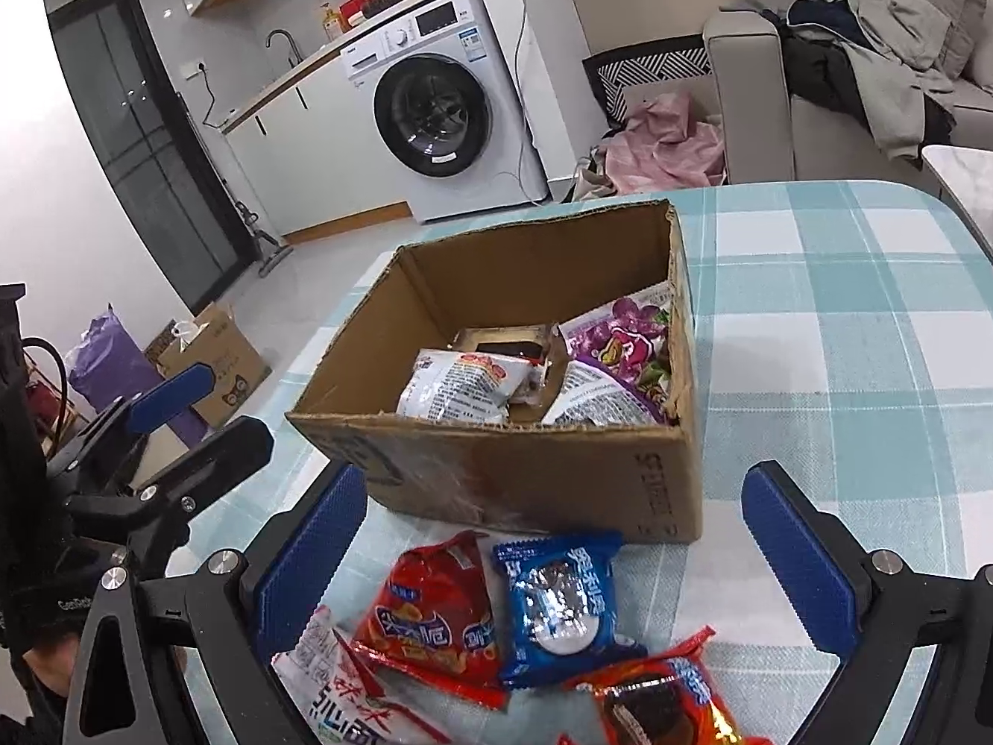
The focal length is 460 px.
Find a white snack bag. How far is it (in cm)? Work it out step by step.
Position in the image: (463, 394)
Endpoints: (407, 384), (515, 391)
Size in pixels = √((515 − 407)² + (391 − 384)²) = 108 px
Physical size ≈ 6.4 cm
Distance = focal length × physical size ÷ size in pixels = 460 × 6.4 ÷ 108 = 27.3 cm
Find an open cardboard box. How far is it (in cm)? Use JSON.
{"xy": [504, 479], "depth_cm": 18.1}
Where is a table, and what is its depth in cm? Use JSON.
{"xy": [869, 360], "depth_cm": 24.0}
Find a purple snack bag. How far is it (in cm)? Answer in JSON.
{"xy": [612, 345], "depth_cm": 24.9}
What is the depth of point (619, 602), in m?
0.190
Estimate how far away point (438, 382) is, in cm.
25.5
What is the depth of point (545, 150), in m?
1.525
